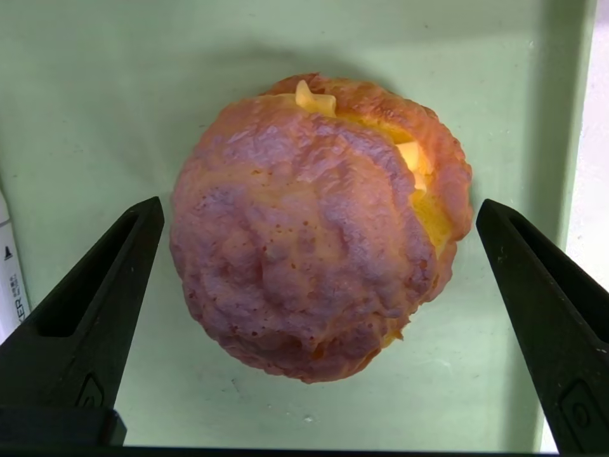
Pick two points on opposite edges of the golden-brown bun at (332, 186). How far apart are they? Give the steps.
Real size ≈ 6.8 cm
Edge pixels: (252, 366), (377, 86)
Size in pixels = √((377 − 252)² + (366 − 86)²) = 307 px
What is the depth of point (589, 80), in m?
0.119
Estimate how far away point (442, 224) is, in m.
0.094
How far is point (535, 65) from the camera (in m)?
0.116
